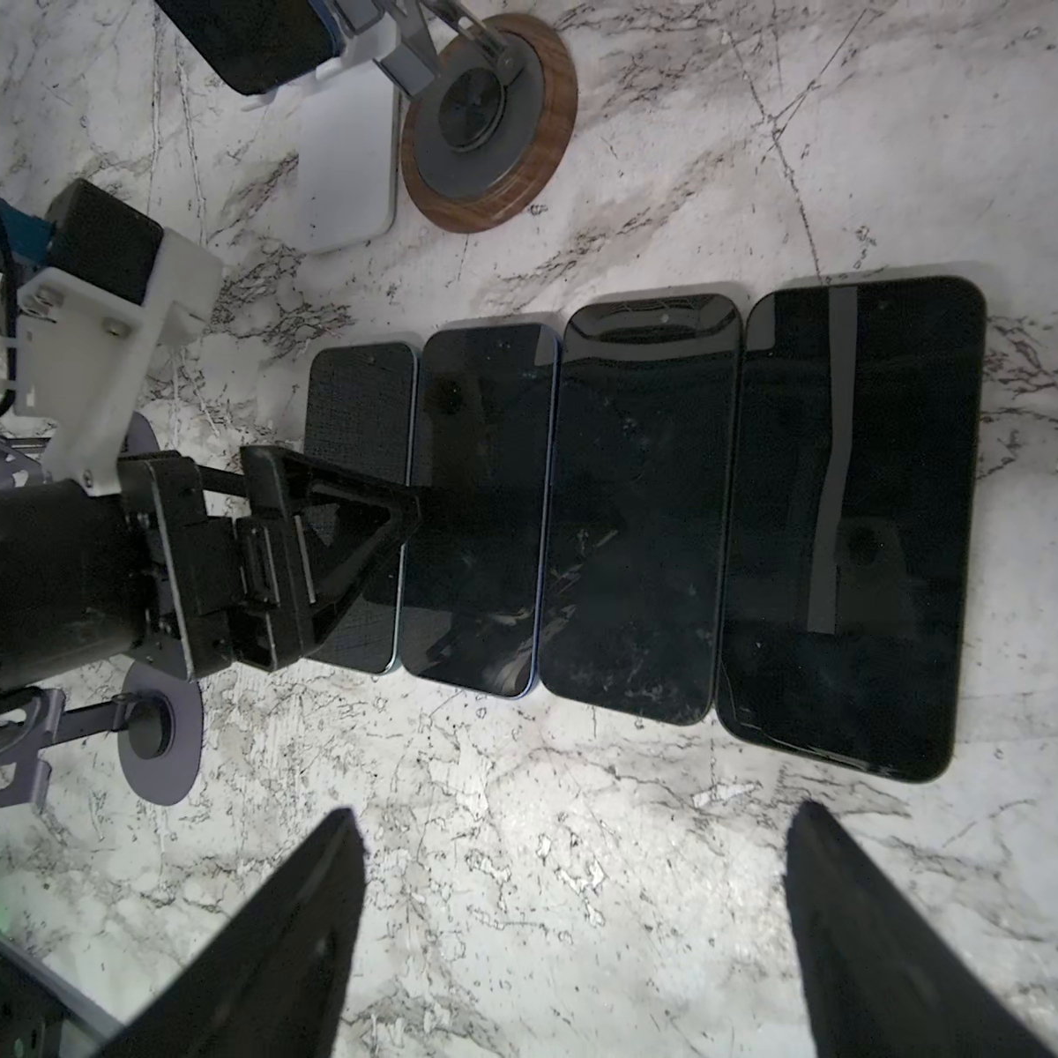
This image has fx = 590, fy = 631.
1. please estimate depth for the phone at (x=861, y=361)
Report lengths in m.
It's 0.192 m away.
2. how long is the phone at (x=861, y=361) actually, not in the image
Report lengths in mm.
That's around 144 mm.
